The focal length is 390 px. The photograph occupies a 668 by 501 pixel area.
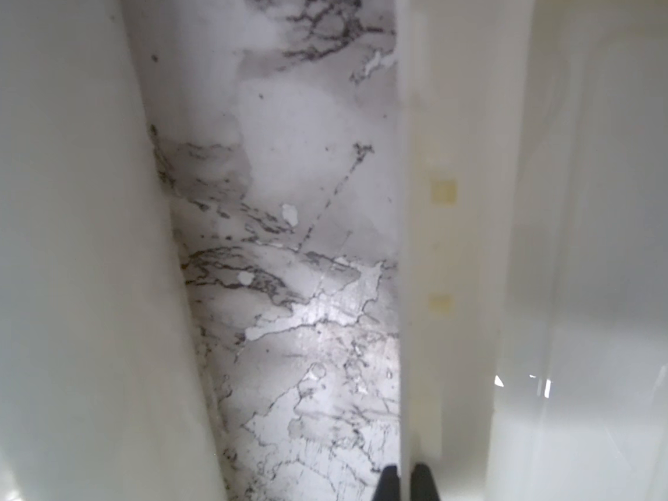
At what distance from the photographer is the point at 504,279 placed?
91 millimetres

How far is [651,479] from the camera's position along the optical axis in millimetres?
88

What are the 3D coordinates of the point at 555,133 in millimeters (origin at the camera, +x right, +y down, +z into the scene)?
(47, -23, 77)

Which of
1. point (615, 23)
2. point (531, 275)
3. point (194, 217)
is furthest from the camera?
point (194, 217)

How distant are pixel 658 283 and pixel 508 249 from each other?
0.114 feet

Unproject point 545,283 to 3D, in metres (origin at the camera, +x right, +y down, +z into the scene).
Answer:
(0.052, 0.008, 0.088)

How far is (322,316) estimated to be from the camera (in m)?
0.111

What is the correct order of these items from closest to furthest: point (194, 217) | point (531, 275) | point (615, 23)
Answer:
point (615, 23)
point (531, 275)
point (194, 217)

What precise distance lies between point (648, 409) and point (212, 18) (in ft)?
0.449

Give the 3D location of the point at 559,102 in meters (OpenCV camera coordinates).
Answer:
(0.047, -0.029, 0.075)

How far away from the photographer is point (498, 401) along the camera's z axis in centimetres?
10.1

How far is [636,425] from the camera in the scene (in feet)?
0.285

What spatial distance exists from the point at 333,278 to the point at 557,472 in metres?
0.083

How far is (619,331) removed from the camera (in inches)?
3.30

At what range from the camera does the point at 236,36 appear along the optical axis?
3.79 inches

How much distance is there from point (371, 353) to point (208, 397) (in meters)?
0.057

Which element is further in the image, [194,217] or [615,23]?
[194,217]

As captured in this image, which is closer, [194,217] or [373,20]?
[373,20]

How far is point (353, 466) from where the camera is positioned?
0.124m

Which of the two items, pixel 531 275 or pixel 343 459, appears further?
pixel 343 459

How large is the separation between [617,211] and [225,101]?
9.4cm

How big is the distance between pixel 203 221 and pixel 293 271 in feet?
0.089

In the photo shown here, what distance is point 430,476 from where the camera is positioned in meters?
0.084
